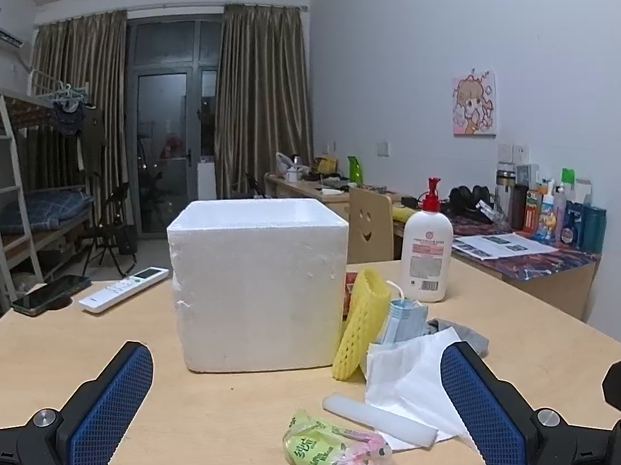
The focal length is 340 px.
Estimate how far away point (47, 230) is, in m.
2.345
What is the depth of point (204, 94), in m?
3.537
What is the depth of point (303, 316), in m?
0.336
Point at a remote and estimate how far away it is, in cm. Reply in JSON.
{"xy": [122, 289], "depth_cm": 50.3}
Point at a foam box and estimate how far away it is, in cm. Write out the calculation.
Pixel: (258, 267)
Edges: (174, 288), (344, 282)
Size in the image = √((344 − 174)² + (288 − 282)²) = 170 px
Real size ≈ 16.5 cm
Depth = focal length × real size / size in the image = 340 × 16.5 / 170 = 33.0 cm
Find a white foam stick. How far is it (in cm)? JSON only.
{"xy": [381, 420], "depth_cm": 26.2}
